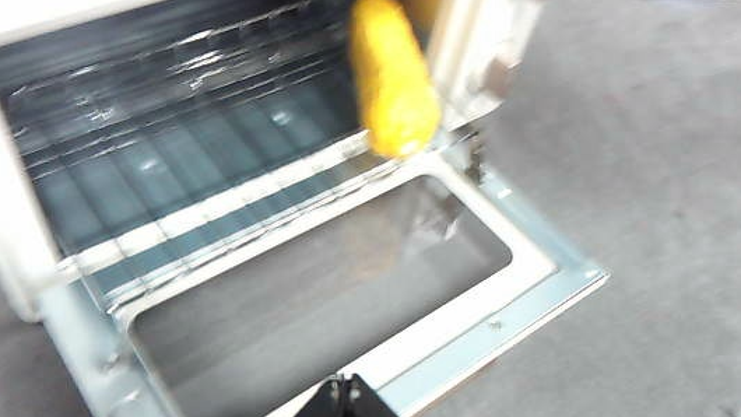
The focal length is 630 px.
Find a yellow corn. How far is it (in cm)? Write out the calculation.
Pixel: (397, 97)
Edges: (357, 84), (424, 63)
Apparent size = √((424 − 357)² + (84 − 63)²) = 70 px
True size ≈ 4.4 cm
Depth = focal length × true size ÷ apparent size = 630 × 4.4 ÷ 70 = 39.6 cm
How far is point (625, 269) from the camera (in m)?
0.45
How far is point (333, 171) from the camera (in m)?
0.44
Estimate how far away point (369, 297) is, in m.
0.41
